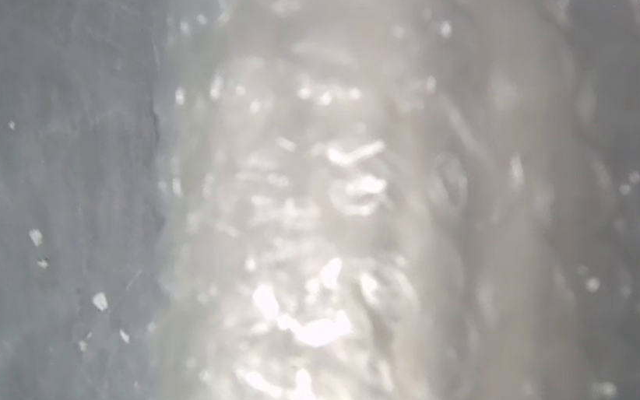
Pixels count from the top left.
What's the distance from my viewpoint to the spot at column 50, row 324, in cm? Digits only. 14.5
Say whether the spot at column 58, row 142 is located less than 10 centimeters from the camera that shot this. no
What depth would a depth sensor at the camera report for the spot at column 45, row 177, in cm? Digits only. 15.1
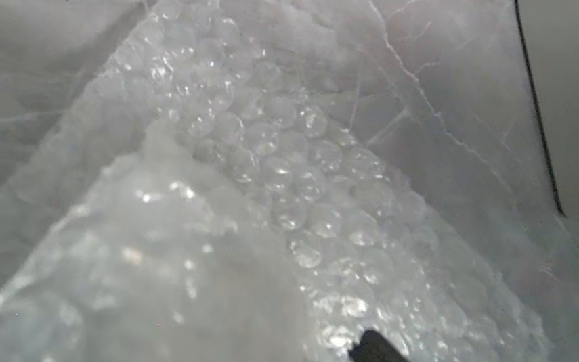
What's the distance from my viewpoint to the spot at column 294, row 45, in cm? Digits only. 14.7
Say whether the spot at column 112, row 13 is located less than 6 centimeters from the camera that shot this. no
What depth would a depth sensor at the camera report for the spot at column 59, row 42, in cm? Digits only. 9.9
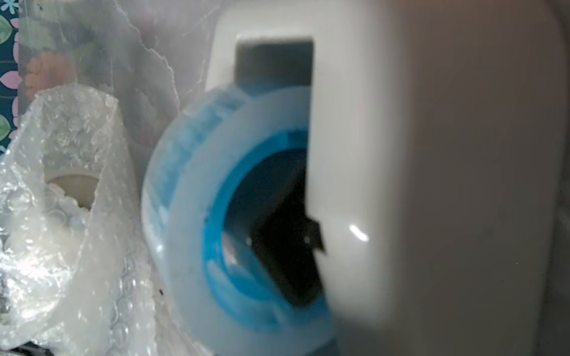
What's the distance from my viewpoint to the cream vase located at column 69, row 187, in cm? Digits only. 19.3
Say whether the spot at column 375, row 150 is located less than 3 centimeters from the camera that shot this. no
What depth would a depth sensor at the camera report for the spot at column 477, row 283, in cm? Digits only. 7.7
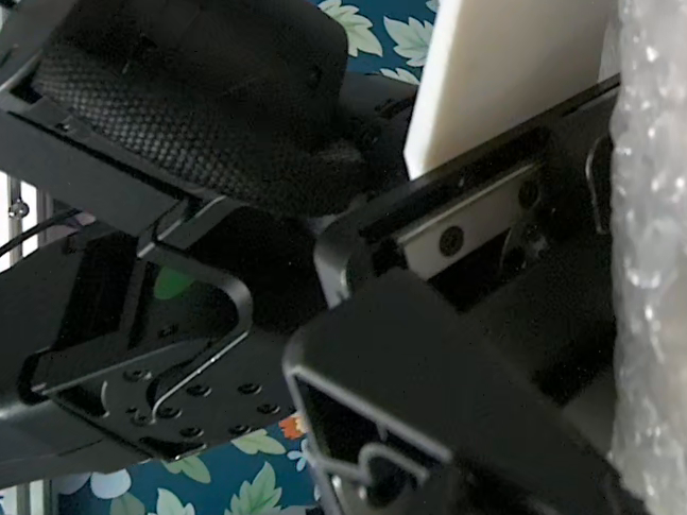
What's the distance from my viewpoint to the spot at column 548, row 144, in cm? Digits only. 13.8
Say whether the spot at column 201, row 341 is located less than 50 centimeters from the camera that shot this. yes
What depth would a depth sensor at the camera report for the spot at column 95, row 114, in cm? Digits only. 18.8
